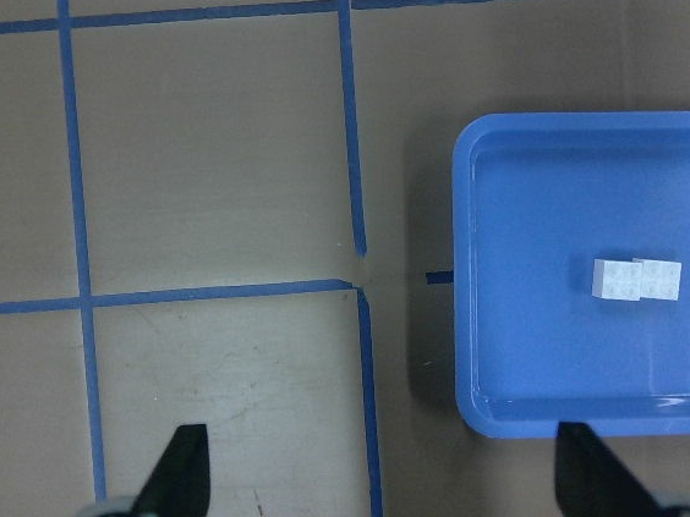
> Relative to the gripper, how far over to the left or right is the block seen at (615, 279), in mm?
Should be 214 mm to the right.
> Forward gap along the gripper's axis between gripper tips and the block seen at (615, 279), in mm?
About 313 mm along the axis.
